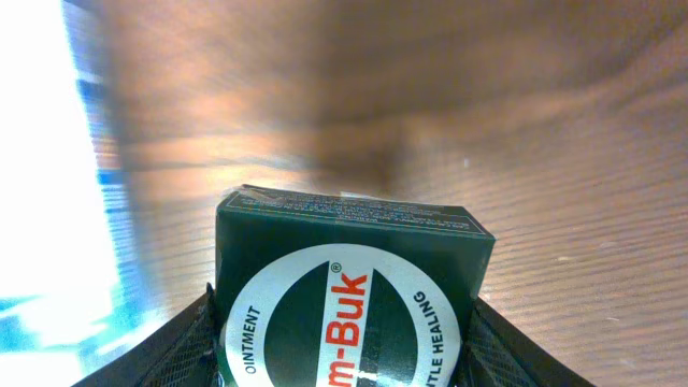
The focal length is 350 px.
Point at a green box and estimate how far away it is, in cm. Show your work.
Position in the image: (352, 273)
Opposite edges: (216, 286), (479, 286)
Size in pixels = 479 - 216 = 263 px
Real size: about 5.6 cm
Distance from the camera = focal length * real size / size in pixels = 350 * 5.6 / 263 = 7.5 cm
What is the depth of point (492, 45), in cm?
15.6
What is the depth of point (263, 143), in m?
0.169
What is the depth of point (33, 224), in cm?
18.1
